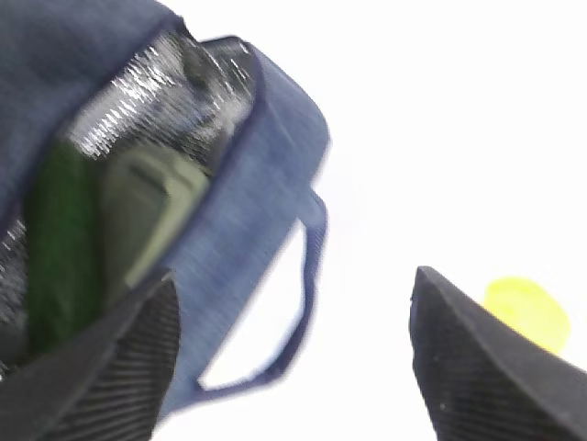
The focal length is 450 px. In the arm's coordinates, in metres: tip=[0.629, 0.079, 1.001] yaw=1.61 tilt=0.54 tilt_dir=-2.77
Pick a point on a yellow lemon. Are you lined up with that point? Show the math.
Yellow lemon: at (516, 300)
Spot straight below the gripper: (343, 259)
Error right in the image: about 0.123 m
Error up in the image: about -0.028 m
Image right, in the arm's axes = (cos(yaw), sin(yaw)) = (cos(1.61), sin(1.61)) = (-0.039, 0.999)
Image up, in the arm's axes = (-sin(yaw), cos(yaw)) = (-0.999, -0.039)
Move = error right * image right + error up * image up = 0.123 * (-0.039, 0.999) + (-0.028) * (-0.999, -0.039) = (0.023, 0.124) m
Goal = tip + move = (0.629, 0.079) + (0.023, 0.124) = (0.652, 0.203) m
Distance to move = sqrt(0.023^2 + 0.124^2) = 0.126 m
Lined up (within 0.02 m)? 0.126 >= 0.02, so no
